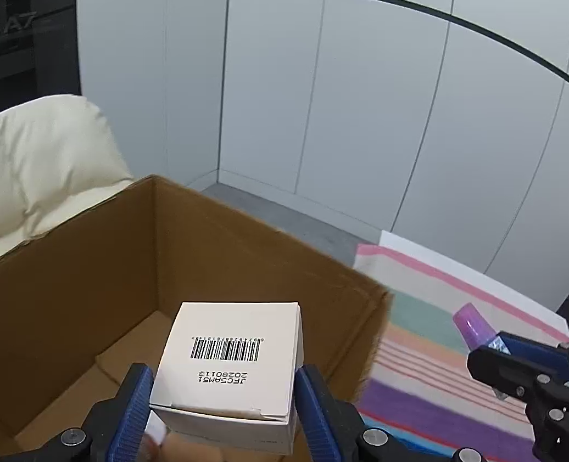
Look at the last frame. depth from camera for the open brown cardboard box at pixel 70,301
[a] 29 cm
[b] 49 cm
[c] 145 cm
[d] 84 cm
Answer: [a]
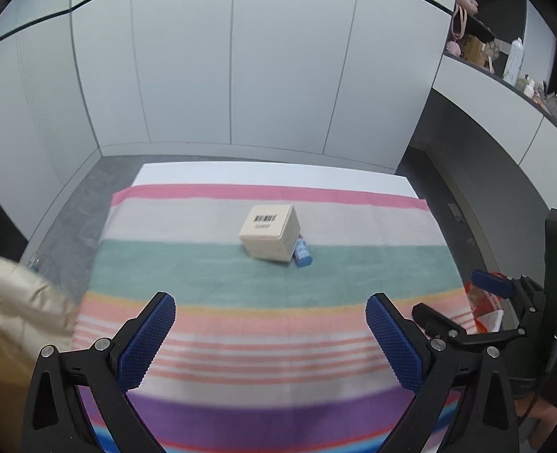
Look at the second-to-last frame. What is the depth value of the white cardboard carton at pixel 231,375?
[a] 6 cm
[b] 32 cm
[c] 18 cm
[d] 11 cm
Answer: [d]
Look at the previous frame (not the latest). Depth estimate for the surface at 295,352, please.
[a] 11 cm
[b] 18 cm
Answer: [a]
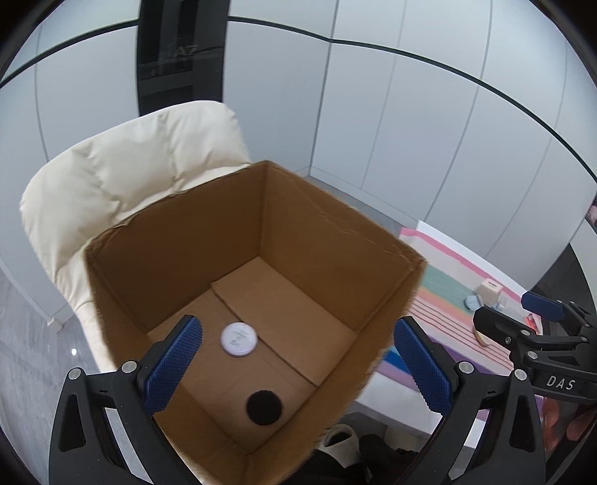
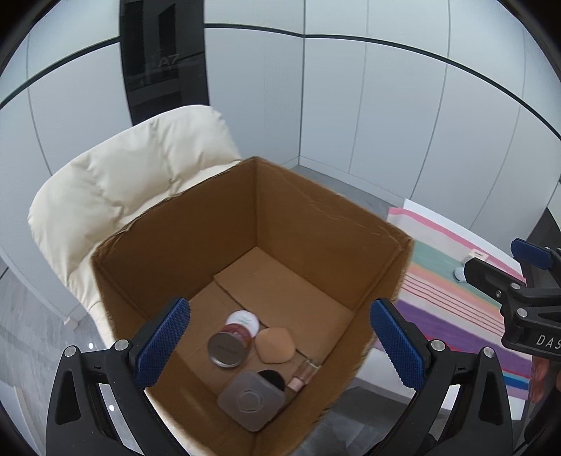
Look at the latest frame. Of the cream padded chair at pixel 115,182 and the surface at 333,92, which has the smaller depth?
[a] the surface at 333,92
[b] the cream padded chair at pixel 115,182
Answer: [b]
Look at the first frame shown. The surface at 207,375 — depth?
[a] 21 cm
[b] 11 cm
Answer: [b]
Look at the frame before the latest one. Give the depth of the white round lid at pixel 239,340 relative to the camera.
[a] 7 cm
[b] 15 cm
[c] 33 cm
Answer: [c]
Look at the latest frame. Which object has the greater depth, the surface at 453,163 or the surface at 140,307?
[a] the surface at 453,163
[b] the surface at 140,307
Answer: [a]
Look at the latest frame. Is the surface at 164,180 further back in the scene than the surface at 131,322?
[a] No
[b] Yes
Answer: [b]
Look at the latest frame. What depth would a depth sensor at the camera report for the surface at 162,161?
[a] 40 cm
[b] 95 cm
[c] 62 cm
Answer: [a]
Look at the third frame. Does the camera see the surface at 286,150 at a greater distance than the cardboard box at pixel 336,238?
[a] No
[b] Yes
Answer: [b]
